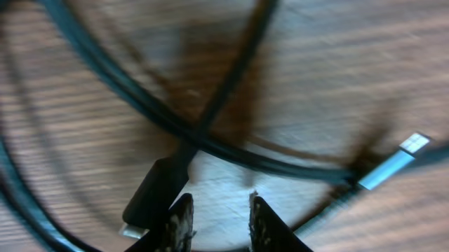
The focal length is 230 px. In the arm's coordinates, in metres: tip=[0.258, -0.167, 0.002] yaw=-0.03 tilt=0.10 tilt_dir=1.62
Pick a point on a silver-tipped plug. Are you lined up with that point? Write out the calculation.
Silver-tipped plug: at (406, 155)
Spot straight below the gripper: (223, 189)
Error right in the picture ≈ 0.079 m
Error up in the picture ≈ 0.019 m
Picture right, in the arm's axes = (cos(yaw), sin(yaw)) = (cos(-0.03), sin(-0.03)) = (1.000, -0.030)
Picture up, in the arm's axes = (-sin(yaw), cos(yaw)) = (0.030, 1.000)
Move = error right · picture right + error up · picture up = 0.079 · (1.000, -0.030) + 0.019 · (0.030, 1.000) = (0.080, 0.017) m
Goal = tip + move = (0.258, -0.167) + (0.080, 0.017) = (0.338, -0.150) m
Distance to move = √(0.080² + 0.017²) = 0.082 m
Lined up (within 0.02 m)? 0.082 ≥ 0.02, so no
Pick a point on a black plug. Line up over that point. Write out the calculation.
Black plug: at (156, 192)
Spot straight below the gripper: (223, 189)
Error right in the picture ≈ -0.025 m
Error up in the picture ≈ 0.010 m
Picture right, in the arm's axes = (cos(yaw), sin(yaw)) = (cos(-0.03), sin(-0.03)) = (1.000, -0.030)
Picture up, in the arm's axes = (-sin(yaw), cos(yaw)) = (0.030, 1.000)
Move = error right · picture right + error up · picture up = -0.025 · (1.000, -0.030) + 0.010 · (0.030, 1.000) = (-0.025, 0.011) m
Goal = tip + move = (0.258, -0.167) + (-0.025, 0.011) = (0.233, -0.156) m
Distance to move = √((-0.025)² + 0.011²) = 0.027 m
Lined up to begin with (within 0.02 m)? 0.027 ≥ 0.02, so no
